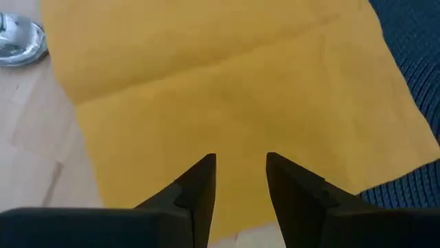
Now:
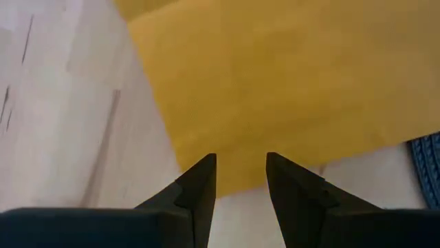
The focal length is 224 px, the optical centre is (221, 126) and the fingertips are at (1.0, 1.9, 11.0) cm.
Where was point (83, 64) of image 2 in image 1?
[28, 138]
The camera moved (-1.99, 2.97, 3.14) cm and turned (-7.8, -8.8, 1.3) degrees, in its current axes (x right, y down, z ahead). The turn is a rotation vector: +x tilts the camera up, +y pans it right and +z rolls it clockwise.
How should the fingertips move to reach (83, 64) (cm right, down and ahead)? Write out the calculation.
Same point in image 1: (28, 138)
Lens distortion: small
With the camera's turn undone = (28, 138) rotated by (7.8, 8.8, -1.3) degrees = (81, 111)
Disparity in y = 111 - 64 = 47 px
Pixels from centre = 111 - 126 = -15 px
Depth = (focal length * move down - pixels from centre * move ahead) / disparity = (224 * 2.97 - (-15) * 3.14) / 47 = (665.28 - (-47.1)) / 47 = 712.38 / 47 = 15.2 cm
Right of the camera ~ -9.6 cm
Down from the camera ~ -4.2 cm
From the fingertips = (right, down, depth) - fingertips = (-9.6, -4.2, 15.2) - (1.0, 1.9, 11.0) = (-10.6, -6.1, 4.2) cm
Is that point where the fingertips would close? no
